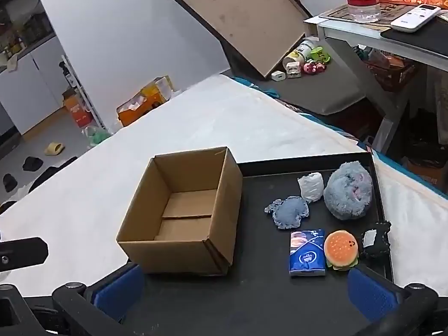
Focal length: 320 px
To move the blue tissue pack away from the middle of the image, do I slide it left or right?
right
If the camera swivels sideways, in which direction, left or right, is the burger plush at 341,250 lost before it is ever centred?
left
